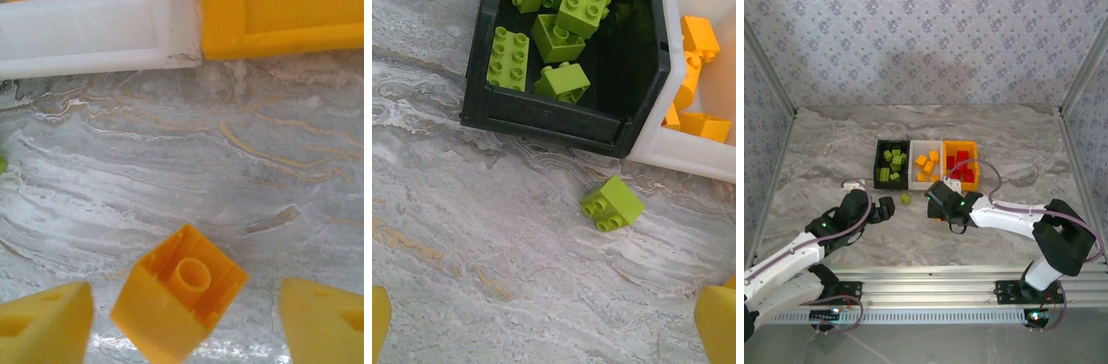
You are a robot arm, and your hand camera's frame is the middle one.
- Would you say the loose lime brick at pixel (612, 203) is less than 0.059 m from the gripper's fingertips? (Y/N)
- N
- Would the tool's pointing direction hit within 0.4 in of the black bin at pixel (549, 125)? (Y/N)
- N
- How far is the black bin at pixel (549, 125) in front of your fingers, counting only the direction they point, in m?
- 0.130 m
